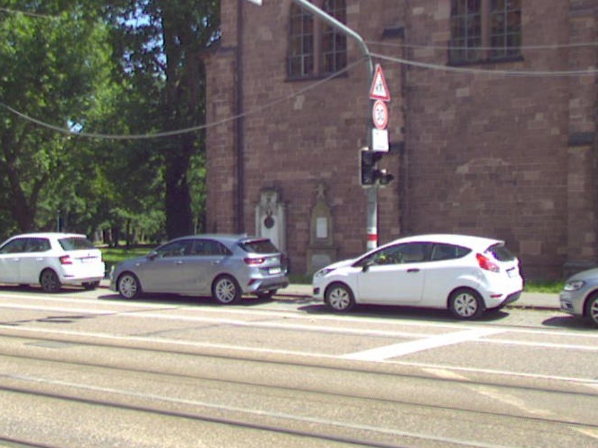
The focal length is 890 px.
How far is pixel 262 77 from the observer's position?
84.5 ft

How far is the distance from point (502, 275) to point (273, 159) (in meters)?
10.5

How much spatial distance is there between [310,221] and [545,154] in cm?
627

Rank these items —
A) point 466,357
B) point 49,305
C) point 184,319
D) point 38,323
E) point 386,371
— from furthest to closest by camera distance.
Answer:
point 49,305, point 184,319, point 38,323, point 466,357, point 386,371

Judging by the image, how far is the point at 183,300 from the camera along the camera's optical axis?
63.8 ft

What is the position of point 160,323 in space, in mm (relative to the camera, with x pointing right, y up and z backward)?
(-2522, -1751, -15911)

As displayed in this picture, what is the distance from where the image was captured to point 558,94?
74.4 ft

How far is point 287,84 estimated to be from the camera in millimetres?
25419

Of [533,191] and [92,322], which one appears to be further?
[533,191]

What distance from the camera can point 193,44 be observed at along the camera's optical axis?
117 feet

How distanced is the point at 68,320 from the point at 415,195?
421 inches

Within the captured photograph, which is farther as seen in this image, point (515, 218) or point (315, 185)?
point (315, 185)

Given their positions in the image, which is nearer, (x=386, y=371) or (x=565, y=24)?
(x=386, y=371)

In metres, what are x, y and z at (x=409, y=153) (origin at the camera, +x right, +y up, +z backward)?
(2.82, 1.81, -24.03)

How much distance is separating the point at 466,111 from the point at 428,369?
14021 millimetres

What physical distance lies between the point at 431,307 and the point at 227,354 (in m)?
6.21

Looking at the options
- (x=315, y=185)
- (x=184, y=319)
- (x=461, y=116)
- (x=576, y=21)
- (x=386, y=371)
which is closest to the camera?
(x=386, y=371)

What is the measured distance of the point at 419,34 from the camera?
24.0m

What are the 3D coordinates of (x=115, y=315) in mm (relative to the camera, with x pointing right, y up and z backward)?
(-3716, -1798, -17707)

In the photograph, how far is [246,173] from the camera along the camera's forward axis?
25.9 metres

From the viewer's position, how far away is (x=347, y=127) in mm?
24710

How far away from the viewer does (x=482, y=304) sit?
16373 millimetres

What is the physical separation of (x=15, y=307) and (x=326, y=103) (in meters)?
10.3
